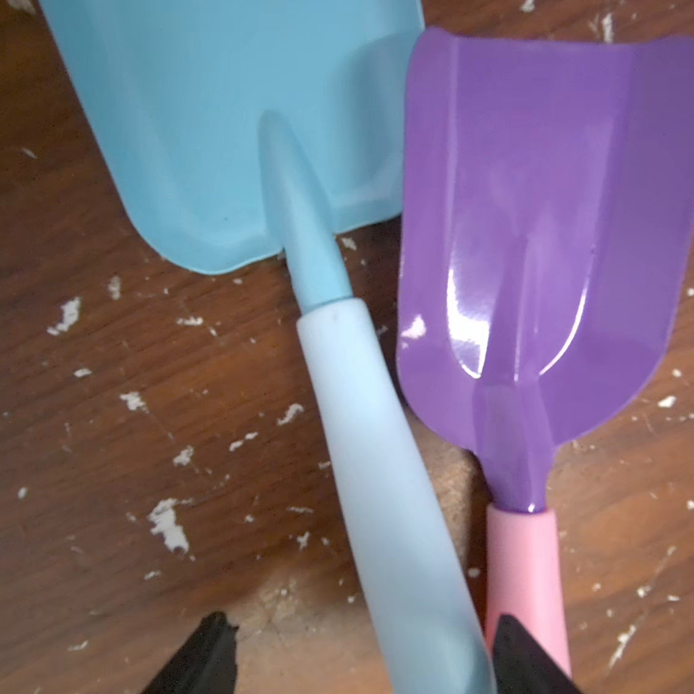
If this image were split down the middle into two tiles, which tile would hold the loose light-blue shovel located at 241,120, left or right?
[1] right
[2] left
[2]
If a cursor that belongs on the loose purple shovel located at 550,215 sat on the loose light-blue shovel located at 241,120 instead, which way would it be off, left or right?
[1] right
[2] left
[2]
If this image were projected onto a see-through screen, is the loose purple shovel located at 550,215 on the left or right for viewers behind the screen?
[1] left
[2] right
[1]
